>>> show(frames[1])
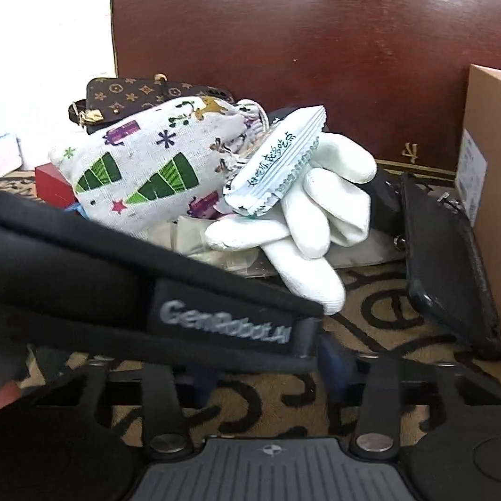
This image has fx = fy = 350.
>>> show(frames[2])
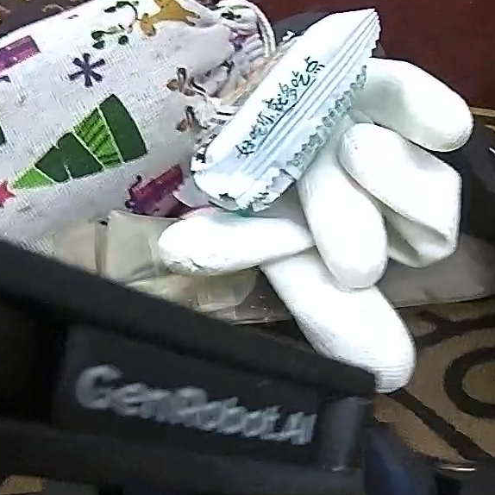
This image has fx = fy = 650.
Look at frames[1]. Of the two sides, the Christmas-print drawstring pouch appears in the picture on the left.
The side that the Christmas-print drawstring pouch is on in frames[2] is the left.
